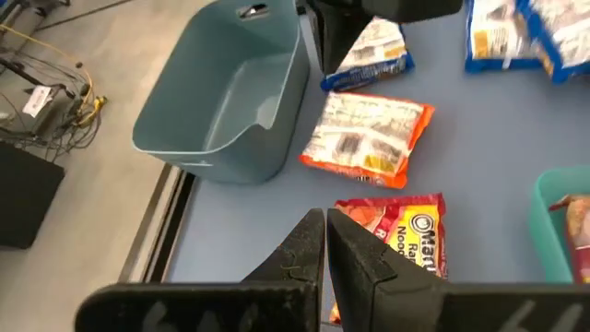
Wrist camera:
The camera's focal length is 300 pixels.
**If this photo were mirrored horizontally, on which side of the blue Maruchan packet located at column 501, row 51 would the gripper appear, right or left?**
right

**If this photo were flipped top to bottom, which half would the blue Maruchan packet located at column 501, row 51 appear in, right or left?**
right

